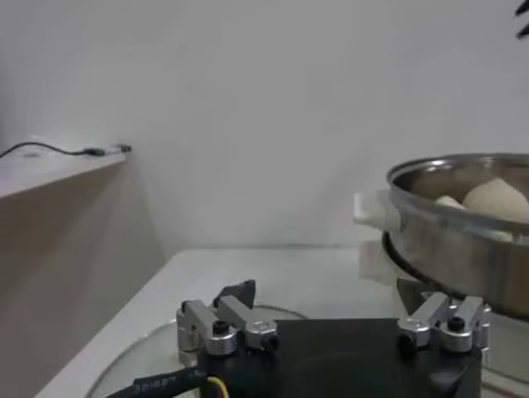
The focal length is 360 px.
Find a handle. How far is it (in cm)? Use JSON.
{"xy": [376, 213], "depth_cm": 33.7}
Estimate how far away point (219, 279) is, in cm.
61.8
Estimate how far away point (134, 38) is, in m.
0.649
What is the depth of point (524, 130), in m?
0.644
